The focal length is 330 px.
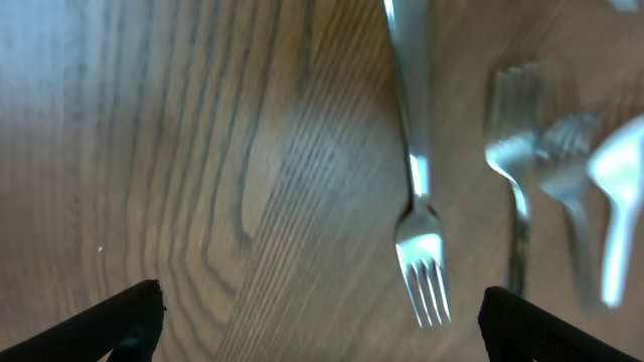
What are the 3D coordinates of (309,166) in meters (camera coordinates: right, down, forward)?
(-0.006, -0.007, 0.151)

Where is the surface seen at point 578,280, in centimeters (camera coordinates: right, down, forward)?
(17.1, 6.6, 21.7)

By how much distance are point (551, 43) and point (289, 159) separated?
12.3 centimetres

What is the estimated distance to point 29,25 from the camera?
112mm

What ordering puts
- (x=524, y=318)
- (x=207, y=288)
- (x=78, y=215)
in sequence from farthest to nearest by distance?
(x=207, y=288), (x=78, y=215), (x=524, y=318)

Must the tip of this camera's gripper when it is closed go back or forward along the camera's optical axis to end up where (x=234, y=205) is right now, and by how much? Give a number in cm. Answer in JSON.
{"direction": "forward", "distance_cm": 6.2}

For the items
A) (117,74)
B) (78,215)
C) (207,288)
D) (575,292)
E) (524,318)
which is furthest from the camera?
(575,292)

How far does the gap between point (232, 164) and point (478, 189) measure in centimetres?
12.4

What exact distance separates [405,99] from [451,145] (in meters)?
0.03

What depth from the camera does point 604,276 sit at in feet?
0.72

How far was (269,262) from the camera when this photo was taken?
0.18 m

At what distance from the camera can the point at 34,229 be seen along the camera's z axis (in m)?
0.15

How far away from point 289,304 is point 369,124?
117 mm

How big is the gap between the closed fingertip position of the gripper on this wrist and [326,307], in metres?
0.11

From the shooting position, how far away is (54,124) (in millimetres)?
128

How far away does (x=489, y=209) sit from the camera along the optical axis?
0.18m

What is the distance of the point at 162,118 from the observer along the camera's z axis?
0.13 metres

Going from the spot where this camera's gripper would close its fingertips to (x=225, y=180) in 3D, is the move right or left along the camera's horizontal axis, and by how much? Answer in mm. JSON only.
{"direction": "left", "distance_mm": 44}

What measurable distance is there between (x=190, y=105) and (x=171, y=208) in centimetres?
5.2

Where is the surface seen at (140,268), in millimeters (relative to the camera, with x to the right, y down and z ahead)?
(-95, 45, 168)

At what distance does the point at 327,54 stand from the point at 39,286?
18.3 cm

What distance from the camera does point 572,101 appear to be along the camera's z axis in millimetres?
151

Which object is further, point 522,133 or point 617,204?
point 617,204

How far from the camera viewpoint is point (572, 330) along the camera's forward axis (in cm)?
6.7

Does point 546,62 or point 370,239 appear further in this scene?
point 370,239

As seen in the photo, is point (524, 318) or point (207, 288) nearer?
point (524, 318)

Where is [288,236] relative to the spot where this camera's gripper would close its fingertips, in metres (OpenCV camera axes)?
(-0.017, -0.005, 0.074)
